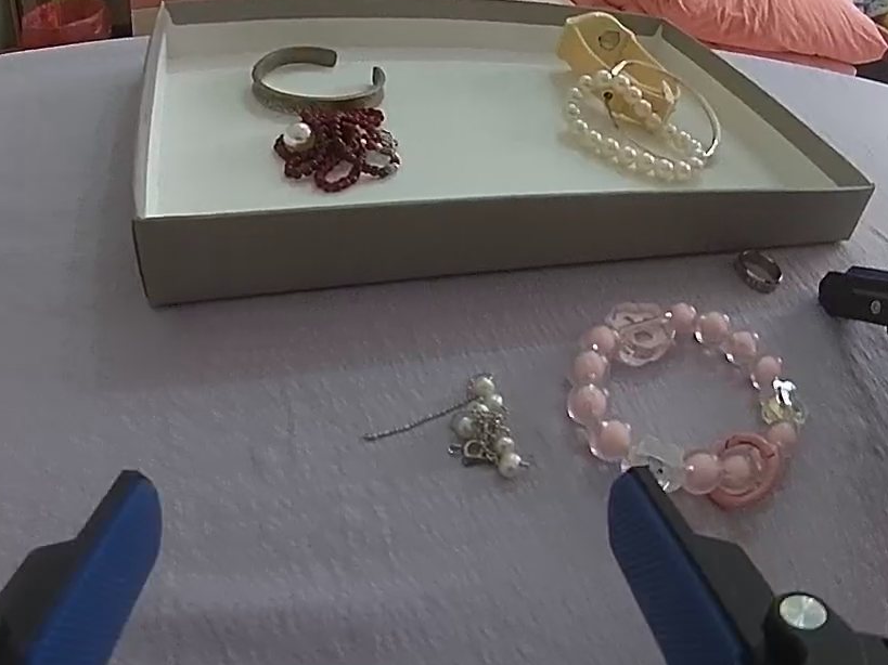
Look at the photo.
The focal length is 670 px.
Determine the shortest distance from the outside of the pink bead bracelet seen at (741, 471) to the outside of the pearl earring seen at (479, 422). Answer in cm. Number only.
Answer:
1.9
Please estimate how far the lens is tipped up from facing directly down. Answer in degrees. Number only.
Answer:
45
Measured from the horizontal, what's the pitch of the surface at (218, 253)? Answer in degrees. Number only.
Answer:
89
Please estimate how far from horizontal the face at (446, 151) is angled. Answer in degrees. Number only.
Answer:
1
